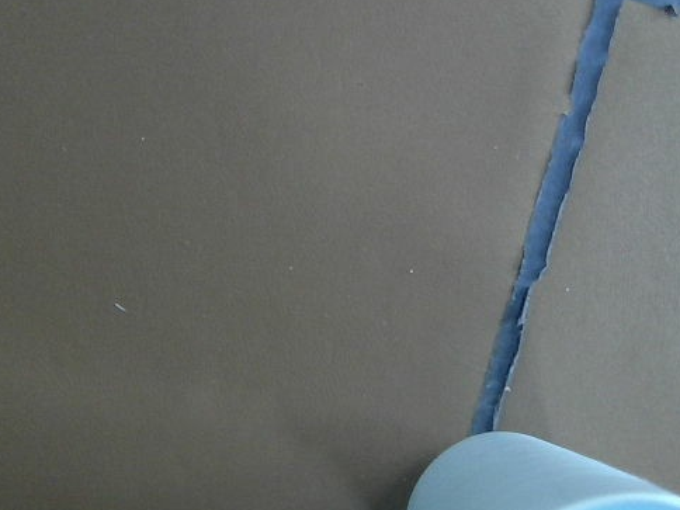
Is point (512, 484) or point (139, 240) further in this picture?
point (139, 240)

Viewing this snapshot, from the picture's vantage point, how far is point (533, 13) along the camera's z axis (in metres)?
0.205

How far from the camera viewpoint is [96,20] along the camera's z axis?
19.9 centimetres

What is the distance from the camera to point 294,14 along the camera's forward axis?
20.2 centimetres

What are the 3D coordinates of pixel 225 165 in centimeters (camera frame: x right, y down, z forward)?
(-3.5, -2.7, 20.2)

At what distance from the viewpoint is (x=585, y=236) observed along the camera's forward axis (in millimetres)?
208

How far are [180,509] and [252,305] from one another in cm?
6.6

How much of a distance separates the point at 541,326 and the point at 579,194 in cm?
4.4

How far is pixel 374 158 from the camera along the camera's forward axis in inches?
8.02

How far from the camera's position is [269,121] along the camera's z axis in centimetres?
20.2

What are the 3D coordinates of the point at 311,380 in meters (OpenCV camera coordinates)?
(-0.009, 0.039, 0.205)

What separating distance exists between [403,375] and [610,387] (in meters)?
0.069

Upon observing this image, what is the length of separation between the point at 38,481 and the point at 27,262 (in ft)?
0.217

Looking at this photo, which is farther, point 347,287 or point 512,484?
point 347,287

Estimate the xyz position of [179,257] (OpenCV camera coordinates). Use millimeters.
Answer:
(-49, 1, 202)

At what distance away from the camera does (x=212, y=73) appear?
0.659 ft

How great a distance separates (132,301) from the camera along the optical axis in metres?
0.201

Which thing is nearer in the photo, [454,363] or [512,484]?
[512,484]

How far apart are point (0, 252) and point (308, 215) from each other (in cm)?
9.2

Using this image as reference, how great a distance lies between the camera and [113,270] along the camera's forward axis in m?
0.201

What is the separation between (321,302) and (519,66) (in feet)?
0.320
